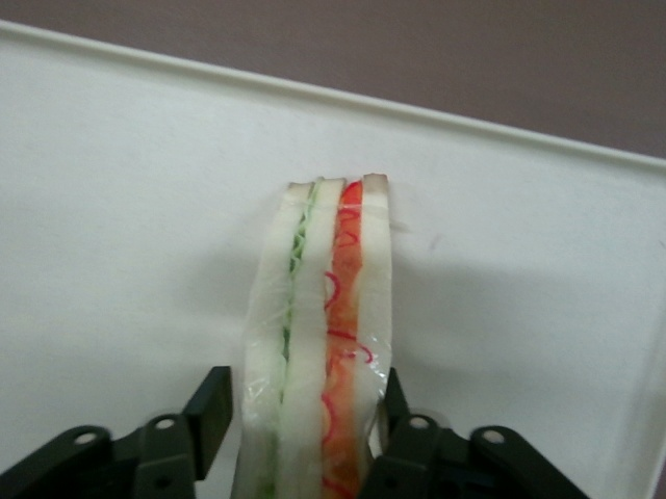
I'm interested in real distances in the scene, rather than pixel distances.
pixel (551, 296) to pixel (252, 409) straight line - 162mm.
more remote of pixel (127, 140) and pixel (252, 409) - Pixel (127, 140).
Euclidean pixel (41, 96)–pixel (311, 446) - 190mm.
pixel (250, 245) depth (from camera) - 195mm.
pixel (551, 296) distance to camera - 206mm.
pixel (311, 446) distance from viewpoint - 115mm.
